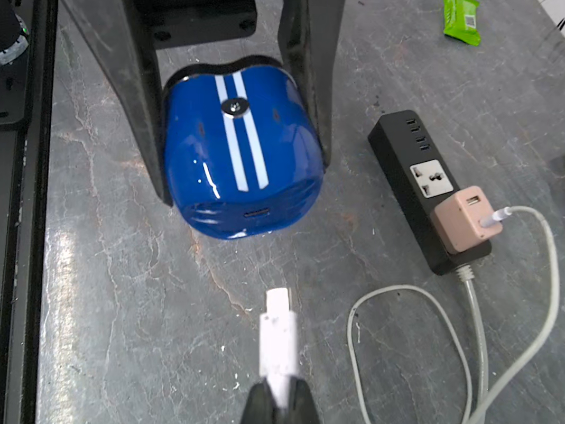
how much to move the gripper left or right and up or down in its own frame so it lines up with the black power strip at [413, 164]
right: 13.2 centimeters / down: 4.3 centimeters

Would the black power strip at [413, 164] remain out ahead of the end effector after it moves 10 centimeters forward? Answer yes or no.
yes

